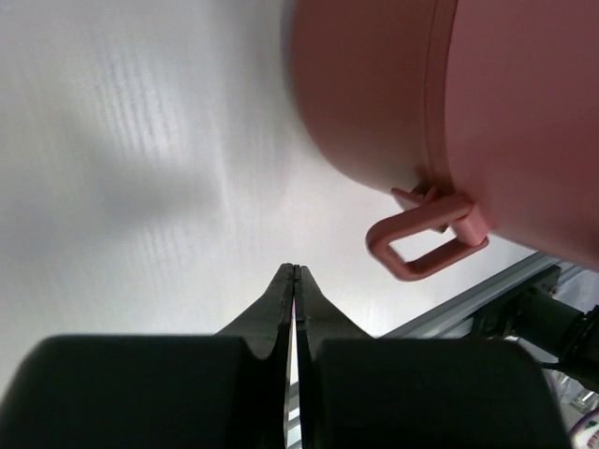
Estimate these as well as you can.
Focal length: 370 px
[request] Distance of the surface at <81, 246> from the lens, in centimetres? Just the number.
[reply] 15.3
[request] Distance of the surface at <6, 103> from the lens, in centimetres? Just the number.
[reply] 12.4
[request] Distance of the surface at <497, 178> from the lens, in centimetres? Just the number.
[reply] 10.3
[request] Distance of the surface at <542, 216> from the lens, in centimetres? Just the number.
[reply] 10.0
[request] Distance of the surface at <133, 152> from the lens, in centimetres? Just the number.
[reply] 15.2
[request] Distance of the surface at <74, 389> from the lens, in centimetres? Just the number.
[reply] 3.1
